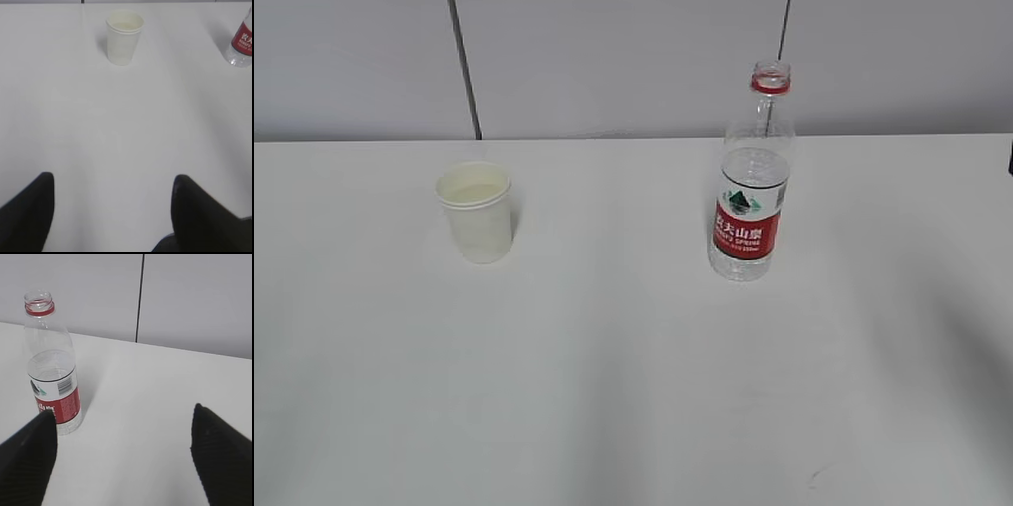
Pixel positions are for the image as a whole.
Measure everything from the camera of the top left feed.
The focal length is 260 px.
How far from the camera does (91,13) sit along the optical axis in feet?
2.079

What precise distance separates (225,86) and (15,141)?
40.6 cm

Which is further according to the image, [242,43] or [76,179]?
[242,43]

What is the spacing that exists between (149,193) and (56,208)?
12.8 cm

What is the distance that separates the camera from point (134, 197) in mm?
361

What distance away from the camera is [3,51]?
507 mm

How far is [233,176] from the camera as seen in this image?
0.404 meters

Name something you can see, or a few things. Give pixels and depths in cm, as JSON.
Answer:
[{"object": "bottle", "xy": [251, 37], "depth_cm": 51.4}]

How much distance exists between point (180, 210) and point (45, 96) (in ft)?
1.276

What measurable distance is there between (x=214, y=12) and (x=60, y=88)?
49.4cm

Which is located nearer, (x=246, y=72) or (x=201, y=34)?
(x=246, y=72)

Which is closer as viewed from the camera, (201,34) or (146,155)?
(146,155)

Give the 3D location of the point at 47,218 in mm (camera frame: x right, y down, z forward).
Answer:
(-32, 38, 106)

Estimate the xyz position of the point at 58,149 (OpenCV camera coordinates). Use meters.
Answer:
(-0.103, 0.036, 0.390)

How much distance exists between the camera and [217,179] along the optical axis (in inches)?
15.58

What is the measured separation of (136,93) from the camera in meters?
0.485

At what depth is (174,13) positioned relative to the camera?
26.80 inches

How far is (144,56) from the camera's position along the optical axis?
0.554 metres
